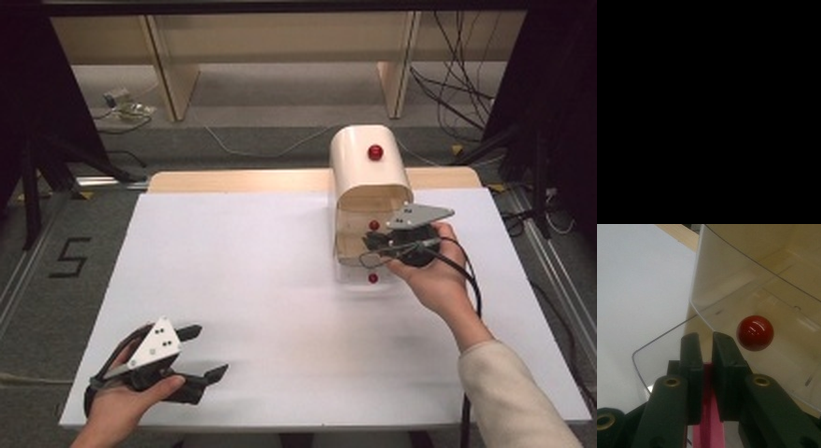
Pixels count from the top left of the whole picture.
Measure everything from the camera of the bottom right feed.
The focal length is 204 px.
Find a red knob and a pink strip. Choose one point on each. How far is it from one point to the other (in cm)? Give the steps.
Red knob: at (755, 333), depth ≈ 9.6 cm
Pink strip: at (704, 430), depth ≈ 8.4 cm
Offset across the image ≈ 4.8 cm
Depth offset = 9.6 - 8.4 = 1.2 cm
Distance = sqrt(offset across the image^2 + depth offset^2) = sqrt(4.8^2 + 1.2^2) = 4.9 cm
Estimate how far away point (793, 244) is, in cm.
22.9
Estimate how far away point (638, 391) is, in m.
0.220
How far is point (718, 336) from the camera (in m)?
0.096
